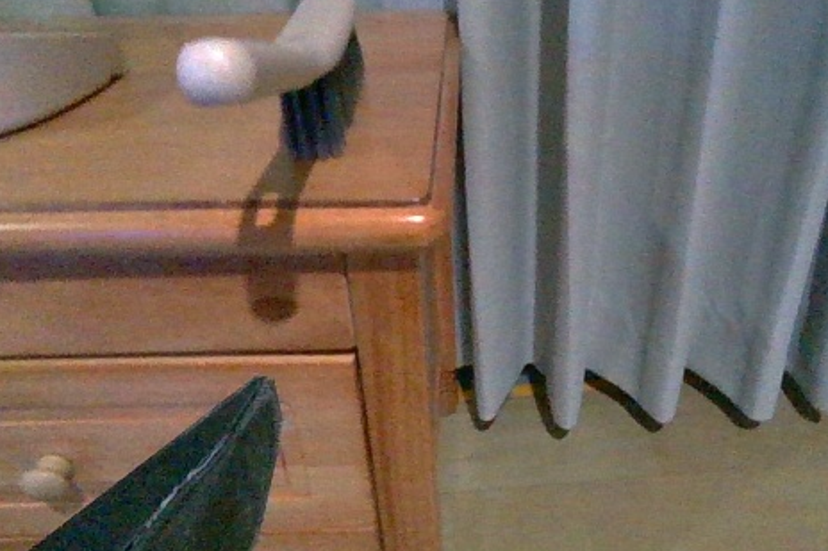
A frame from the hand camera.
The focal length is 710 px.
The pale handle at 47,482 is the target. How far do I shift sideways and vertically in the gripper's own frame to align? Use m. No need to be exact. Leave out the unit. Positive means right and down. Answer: [-0.28, 0.26]
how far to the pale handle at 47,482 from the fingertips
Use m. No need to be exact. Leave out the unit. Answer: 0.43
